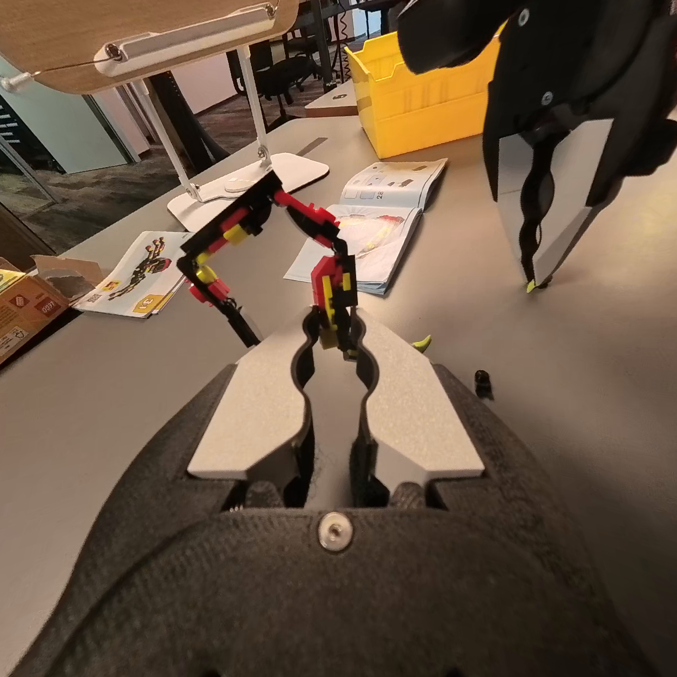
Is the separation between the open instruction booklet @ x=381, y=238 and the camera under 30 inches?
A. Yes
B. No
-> A
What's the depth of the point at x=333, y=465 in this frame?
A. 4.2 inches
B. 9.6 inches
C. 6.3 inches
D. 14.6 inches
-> C
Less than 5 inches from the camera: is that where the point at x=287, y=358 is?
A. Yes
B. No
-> A
